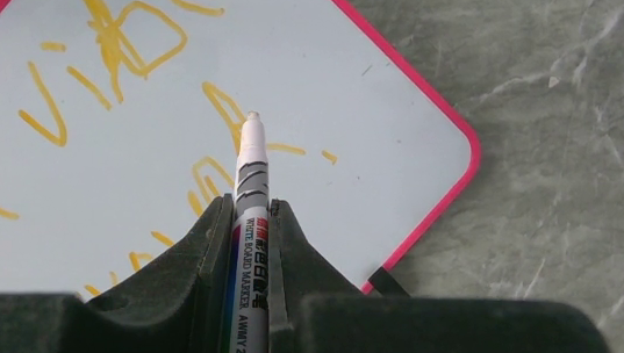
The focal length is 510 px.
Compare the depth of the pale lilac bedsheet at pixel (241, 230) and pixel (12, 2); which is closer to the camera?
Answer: No pale lilac bedsheet in this image.
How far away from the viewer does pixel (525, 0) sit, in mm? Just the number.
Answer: 380
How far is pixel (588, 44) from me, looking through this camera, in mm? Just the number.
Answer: 366
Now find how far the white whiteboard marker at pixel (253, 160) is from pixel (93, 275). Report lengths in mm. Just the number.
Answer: 195
